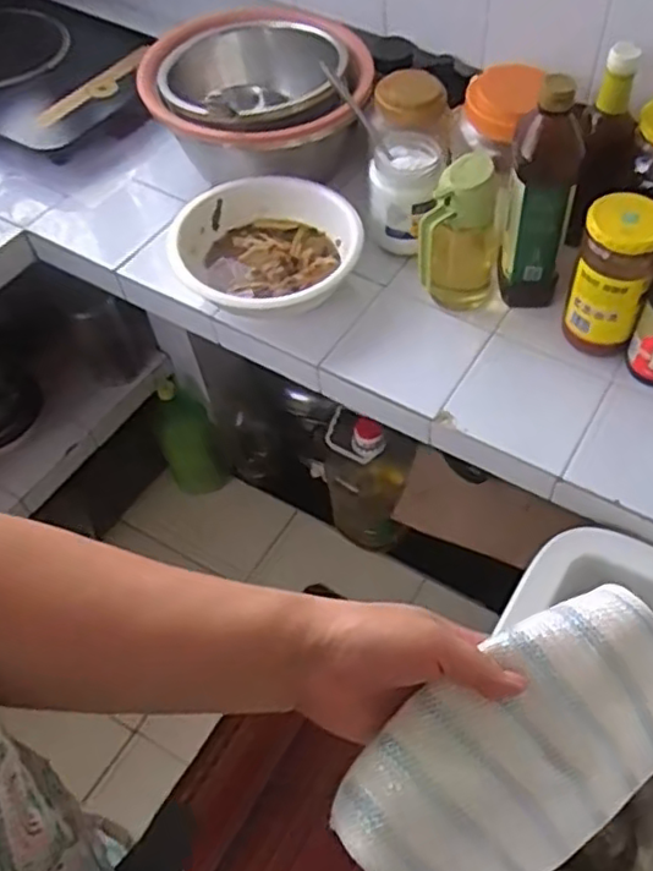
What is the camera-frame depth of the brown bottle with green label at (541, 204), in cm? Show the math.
Edge pixels: (559, 72), (527, 308)
Real span parallel to the image plane ~ 26.5 cm
Span in pixels = sqrt((559 - 527)**2 + (308 - 72)**2) = 238 px
Focal length ~ 740 px
Depth = focal length * real span / span in pixels = 740 * 26.5 / 238 = 82.4 cm
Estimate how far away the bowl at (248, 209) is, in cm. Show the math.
Edge pixels: (166, 241), (364, 241)
Real span parallel to the image plane ~ 24.1 cm
Span in pixels = 364 - 166 = 198 px
Depth = focal length * real span / span in pixels = 740 * 24.1 / 198 = 90.1 cm
